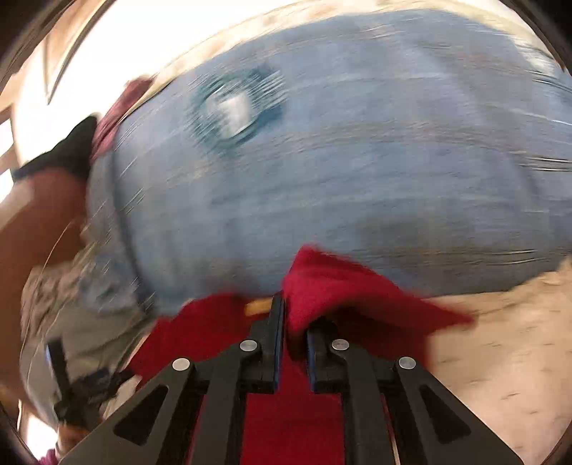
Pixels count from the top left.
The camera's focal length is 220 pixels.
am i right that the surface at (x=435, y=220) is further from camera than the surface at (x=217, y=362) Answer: Yes.
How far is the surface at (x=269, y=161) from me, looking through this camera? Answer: The surface at (x=269, y=161) sits about 27.4cm away.
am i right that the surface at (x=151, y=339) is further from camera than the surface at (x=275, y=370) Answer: Yes.
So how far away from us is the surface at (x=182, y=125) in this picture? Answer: The camera is 28.9cm from the surface at (x=182, y=125).
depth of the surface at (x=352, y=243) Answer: I'd estimate 27.3cm.
